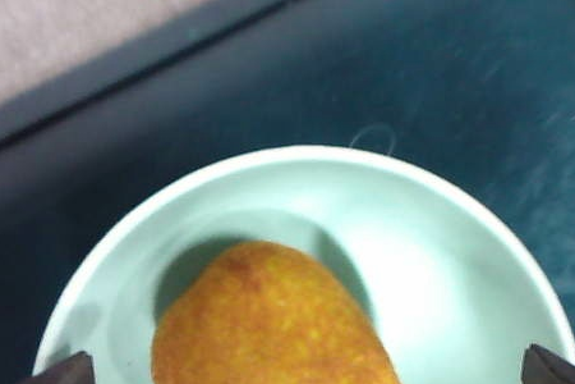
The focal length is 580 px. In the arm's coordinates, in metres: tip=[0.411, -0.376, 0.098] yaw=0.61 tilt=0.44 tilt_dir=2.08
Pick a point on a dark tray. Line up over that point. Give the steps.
Dark tray: at (275, 82)
Where the gripper would land: (311, 350)
Offset right in the picture ≈ -0.009 m
Offset up in the picture ≈ 0.081 m
Picture right, in the arm's axes = (cos(yaw), sin(yaw)) = (cos(0.61), sin(0.61)) = (0.820, 0.573)
Picture up, in the arm's axes = (-sin(yaw), cos(yaw)) = (-0.573, 0.820)
Move = offset right × picture right + offset up × picture up = -0.009 × (0.820, 0.573) + 0.081 × (-0.573, 0.820) = (-0.054, 0.061) m
Goal = tip + move = (0.411, -0.376) + (-0.054, 0.061) = (0.357, -0.315) m
Length of the move = √((-0.054)² + 0.061²) = 0.081 m
Lined up already (within 0.02 m)? 0.081 ≥ 0.02, so no
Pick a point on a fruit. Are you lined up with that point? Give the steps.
Fruit: at (275, 380)
Where the gripper would land: (311, 350)
Offset right in the picture ≈ -0.009 m
Offset up in the picture ≈ -0.007 m
Picture right, in the arm's axes = (cos(yaw), sin(yaw)) = (cos(0.61), sin(0.61)) = (0.820, 0.573)
Picture up, in the arm's axes = (-sin(yaw), cos(yaw)) = (-0.573, 0.820)
Move = offset right × picture right + offset up × picture up = -0.009 × (0.820, 0.573) + (-0.007) × (-0.573, 0.820) = (-0.003, -0.011) m
Goal = tip + move = (0.411, -0.376) + (-0.003, -0.011) = (0.408, -0.387) m
Length of the move = √((-0.003)² + (-0.011)²) = 0.011 m
Lined up (within 0.02 m)? 0.011 < 0.02, so yes
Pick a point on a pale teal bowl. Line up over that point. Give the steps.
Pale teal bowl: at (468, 302)
Where the gripper would land: (311, 350)
Offset right in the picture ≈ 0.045 m
Offset up in the picture ≈ 0.011 m
Picture right, in the arm's axes = (cos(yaw), sin(yaw)) = (cos(0.61), sin(0.61)) = (0.820, 0.573)
Picture up, in the arm's axes = (-sin(yaw), cos(yaw)) = (-0.573, 0.820)
Move = offset right × picture right + offset up × picture up = 0.045 × (0.820, 0.573) + 0.011 × (-0.573, 0.820) = (0.031, 0.035) m
Goal = tip + move = (0.411, -0.376) + (0.031, 0.035) = (0.442, -0.341) m
Length of the move = √(0.031² + 0.035²) = 0.047 m
Lined up already (within 0.02 m)? 0.047 ≥ 0.02, so no
